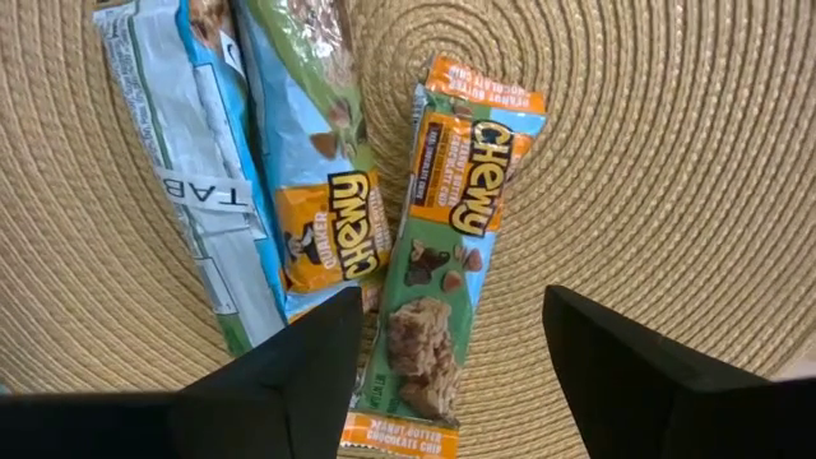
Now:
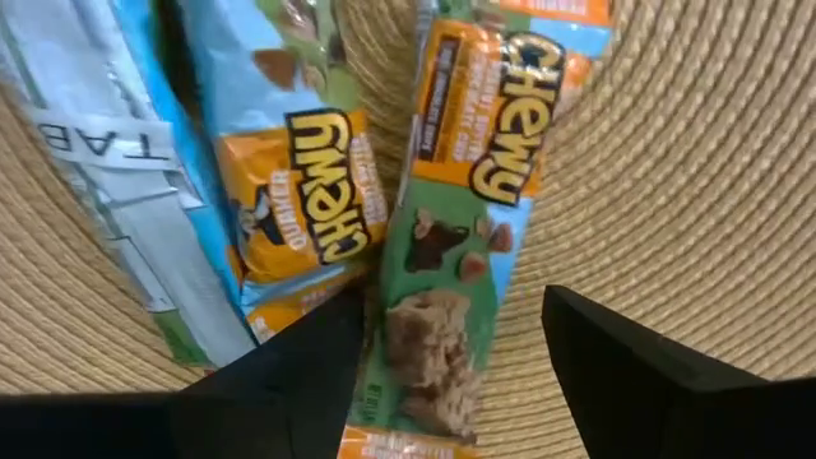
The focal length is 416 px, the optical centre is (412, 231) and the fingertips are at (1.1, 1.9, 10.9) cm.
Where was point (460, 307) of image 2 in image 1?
[444, 312]
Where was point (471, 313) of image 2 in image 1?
[452, 316]
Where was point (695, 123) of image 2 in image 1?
[614, 177]
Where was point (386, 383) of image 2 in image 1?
[388, 373]
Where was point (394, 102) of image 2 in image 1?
[395, 163]
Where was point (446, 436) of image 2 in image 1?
[435, 420]
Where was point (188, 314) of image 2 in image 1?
[245, 316]
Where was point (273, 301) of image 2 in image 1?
[307, 307]
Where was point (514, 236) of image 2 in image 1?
[482, 259]
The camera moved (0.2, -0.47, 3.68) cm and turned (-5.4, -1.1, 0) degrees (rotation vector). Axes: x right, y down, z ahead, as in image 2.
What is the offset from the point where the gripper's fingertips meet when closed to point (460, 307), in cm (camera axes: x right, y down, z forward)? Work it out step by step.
Match in image 1: (444, 312)
Lens distortion: small
Without the rotation = (444, 312) rotated by (5.4, 1.1, 0) degrees = (452, 272)
Disparity in y = 272 - 307 = -35 px
Pixels from centre = 272 - 231 = 41 px
Depth = (focal length * move down - pixels from centre * move ahead) / disparity = (416 * (-0.47) - 41 * 3.68) / (-35) = (-195.52 - 150.88) / (-35) = -346.4 / (-35) = 9.9 cm
Right of the camera = (x - centre x) * depth / focal length = (460 - 412) * 9.9 / 416 = 1.1 cm
Down from the camera = (y - centre y) * depth / focal length = (307 - 231) * 9.9 / 416 = 1.8 cm
Offset = (right, down, depth) - fingertips = (1.1, 1.8, 9.9) - (1.1, 1.9, 10.9) = (0.0, -0.1, -1.0) cm
If I closed now, would that point be between the fingertips? yes
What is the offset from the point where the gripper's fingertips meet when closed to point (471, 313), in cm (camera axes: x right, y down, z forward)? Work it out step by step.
Match in image 1: (452, 316)
Lens distortion: small
Without the rotation = (452, 316) rotated by (5.4, 1.1, 0) degrees = (459, 276)
Disparity in y = 276 - 313 = -37 px
Pixels from centre = 276 - 231 = 45 px
Depth = (focal length * move down - pixels from centre * move ahead) / disparity = (416 * (-0.47) - 45 * 3.68) / (-37) = (-195.52 - 165.6) / (-37) = -361.12 / (-37) = 9.8 cm
Right of the camera = (x - centre x) * depth / focal length = (471 - 412) * 9.8 / 416 = 1.4 cm
Down from the camera = (y - centre y) * depth / focal length = (313 - 231) * 9.8 / 416 = 1.9 cm
Offset = (right, down, depth) - fingertips = (1.4, 1.9, 9.8) - (1.1, 1.9, 10.9) = (0.3, 0.0, -1.1) cm
If I closed now, would that point be between the fingertips? yes
